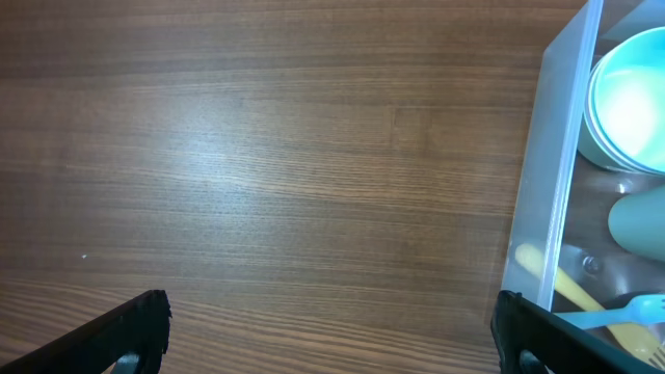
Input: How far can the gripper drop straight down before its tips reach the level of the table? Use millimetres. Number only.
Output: 248
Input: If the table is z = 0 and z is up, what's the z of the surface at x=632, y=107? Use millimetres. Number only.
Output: 24
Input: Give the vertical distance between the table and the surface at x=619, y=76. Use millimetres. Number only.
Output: 31
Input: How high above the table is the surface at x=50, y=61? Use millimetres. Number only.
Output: 0
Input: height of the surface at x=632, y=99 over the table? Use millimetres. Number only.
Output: 25
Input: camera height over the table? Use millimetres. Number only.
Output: 346
